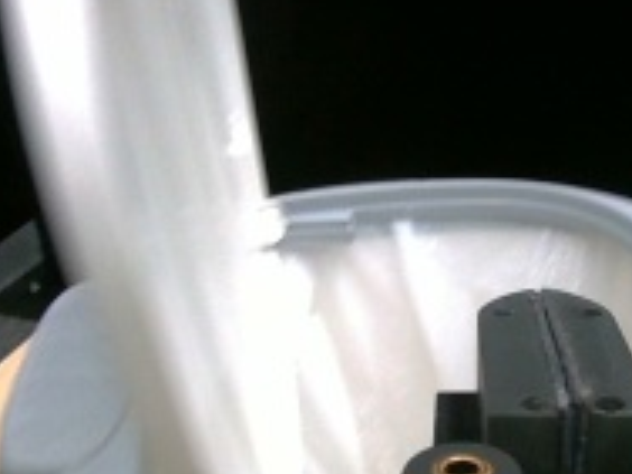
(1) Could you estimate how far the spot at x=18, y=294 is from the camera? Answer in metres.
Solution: Approximately 1.847m
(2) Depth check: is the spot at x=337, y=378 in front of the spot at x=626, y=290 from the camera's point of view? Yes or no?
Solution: No
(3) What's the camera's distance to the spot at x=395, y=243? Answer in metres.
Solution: Approximately 0.271m
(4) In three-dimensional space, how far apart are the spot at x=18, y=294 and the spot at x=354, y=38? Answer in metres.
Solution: Approximately 1.029m
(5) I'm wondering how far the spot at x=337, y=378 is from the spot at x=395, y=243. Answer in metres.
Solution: Approximately 0.057m
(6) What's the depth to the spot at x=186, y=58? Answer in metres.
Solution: Approximately 0.176m
